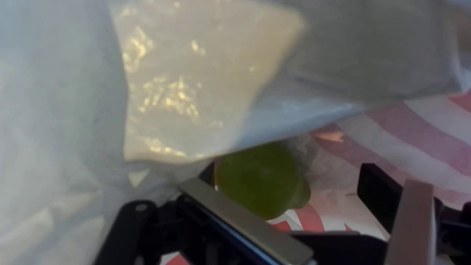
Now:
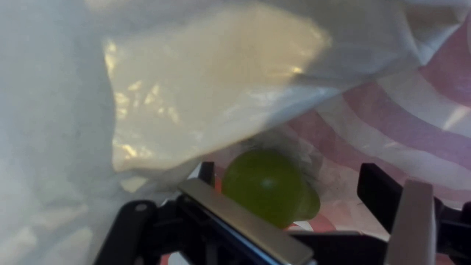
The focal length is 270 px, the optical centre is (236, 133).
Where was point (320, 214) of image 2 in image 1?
[309, 204]
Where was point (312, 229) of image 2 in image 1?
[298, 218]
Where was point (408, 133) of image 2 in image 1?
[406, 128]
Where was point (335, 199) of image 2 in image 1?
[325, 189]
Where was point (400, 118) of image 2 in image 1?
[400, 113]
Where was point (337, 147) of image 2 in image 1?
[334, 139]
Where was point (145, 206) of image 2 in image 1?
on the gripper
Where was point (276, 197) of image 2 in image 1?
[272, 187]
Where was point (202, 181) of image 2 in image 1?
on the gripper
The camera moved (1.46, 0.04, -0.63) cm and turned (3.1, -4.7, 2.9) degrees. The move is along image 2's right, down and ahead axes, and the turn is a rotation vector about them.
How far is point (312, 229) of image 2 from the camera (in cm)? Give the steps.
In image 1: (298, 218)
Lens distortion: small
Corrected for the turn = (298, 218) rotated by (-3.1, 4.7, -2.9) degrees = (328, 233)
Parallax in x = 328 - 312 = 16 px
Pixels from centre = 328 - 236 = 92 px
Depth = (focal length × move right - pixels from centre × move ahead) / parallax = (270 × 1.46 - 92 × (-0.63)) / 16 = (394.2 - (-57.96)) / 16 = 452.16 / 16 = 28.3 cm
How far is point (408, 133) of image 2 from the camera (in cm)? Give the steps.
In image 1: (406, 128)
Lens distortion: small
Corrected for the turn = (406, 128) rotated by (-3.1, 4.7, -2.9) degrees = (438, 133)
Parallax in x = 438 - 408 = 30 px
Pixels from centre = 438 - 236 = 202 px
Depth = (focal length × move right - pixels from centre × move ahead) / parallax = (270 × 1.46 - 202 × (-0.63)) / 30 = (394.2 - (-127.26)) / 30 = 521.46 / 30 = 17.4 cm
